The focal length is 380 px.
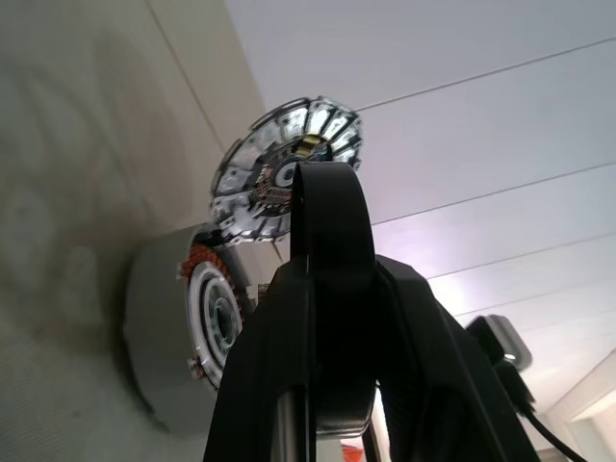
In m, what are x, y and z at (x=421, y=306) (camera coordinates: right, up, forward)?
(0.021, -0.014, 0.069)

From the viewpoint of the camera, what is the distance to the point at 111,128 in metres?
0.168

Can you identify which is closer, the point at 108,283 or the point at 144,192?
the point at 108,283

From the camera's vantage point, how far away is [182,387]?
0.442 feet

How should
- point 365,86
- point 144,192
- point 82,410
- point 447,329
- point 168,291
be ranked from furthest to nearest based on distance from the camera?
point 365,86 → point 144,192 → point 168,291 → point 82,410 → point 447,329

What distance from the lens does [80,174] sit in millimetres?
139

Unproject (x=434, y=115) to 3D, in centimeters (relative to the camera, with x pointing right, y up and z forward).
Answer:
(26.2, 24.4, 76.5)

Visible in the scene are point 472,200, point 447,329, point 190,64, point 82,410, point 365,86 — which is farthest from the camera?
point 472,200

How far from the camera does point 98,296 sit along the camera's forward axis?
133 millimetres

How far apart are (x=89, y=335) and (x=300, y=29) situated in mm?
629

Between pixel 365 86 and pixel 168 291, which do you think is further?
pixel 365 86

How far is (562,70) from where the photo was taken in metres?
0.716

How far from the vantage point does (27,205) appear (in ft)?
0.365

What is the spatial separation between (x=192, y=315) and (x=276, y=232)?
3.43 inches

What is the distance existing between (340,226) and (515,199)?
967 millimetres

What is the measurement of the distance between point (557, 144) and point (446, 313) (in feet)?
3.121

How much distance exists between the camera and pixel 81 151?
0.143 metres

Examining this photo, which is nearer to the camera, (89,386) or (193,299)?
(89,386)

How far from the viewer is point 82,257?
0.129m

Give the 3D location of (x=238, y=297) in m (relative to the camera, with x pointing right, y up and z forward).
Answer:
(-0.038, -0.036, 0.209)

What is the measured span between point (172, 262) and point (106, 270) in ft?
0.081

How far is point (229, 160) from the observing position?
0.165 m

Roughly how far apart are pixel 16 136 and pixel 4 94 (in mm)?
13
